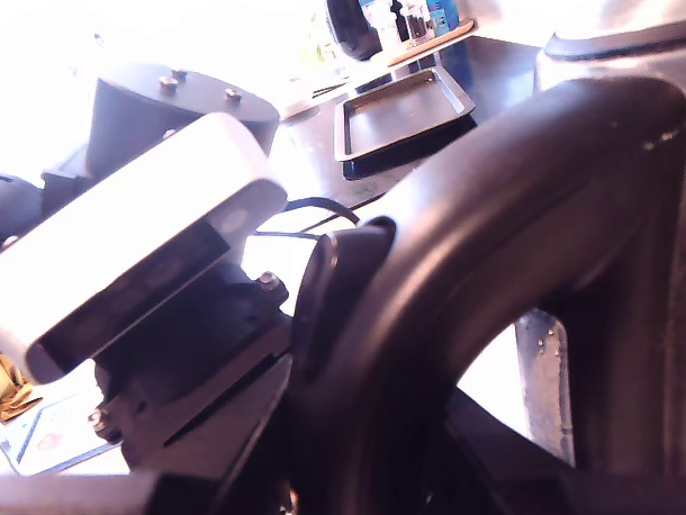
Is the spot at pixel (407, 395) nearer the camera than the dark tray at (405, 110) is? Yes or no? Yes
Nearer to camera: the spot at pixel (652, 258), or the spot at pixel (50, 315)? The spot at pixel (652, 258)
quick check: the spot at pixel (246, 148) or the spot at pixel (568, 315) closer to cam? The spot at pixel (568, 315)
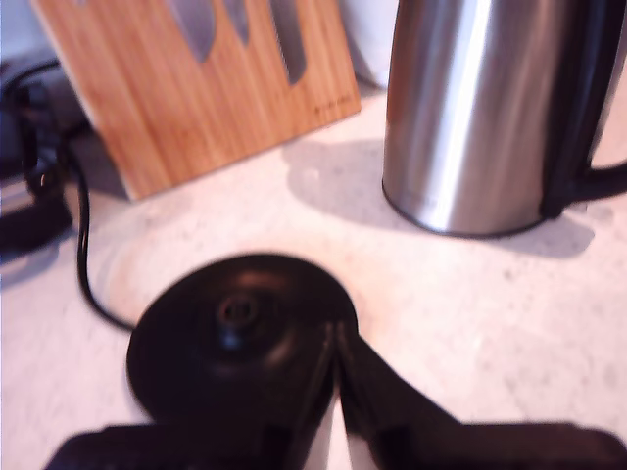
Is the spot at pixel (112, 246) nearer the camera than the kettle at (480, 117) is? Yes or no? No
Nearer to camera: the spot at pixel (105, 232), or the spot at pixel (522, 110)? The spot at pixel (522, 110)
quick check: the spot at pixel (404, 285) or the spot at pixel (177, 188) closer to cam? The spot at pixel (404, 285)
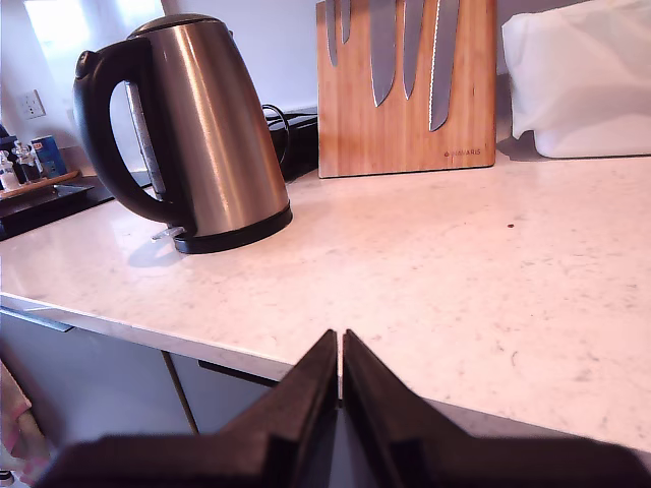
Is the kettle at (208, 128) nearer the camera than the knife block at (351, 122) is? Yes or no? Yes
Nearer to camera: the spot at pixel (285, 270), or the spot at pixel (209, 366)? The spot at pixel (209, 366)
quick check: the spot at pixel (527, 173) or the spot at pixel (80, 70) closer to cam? The spot at pixel (80, 70)
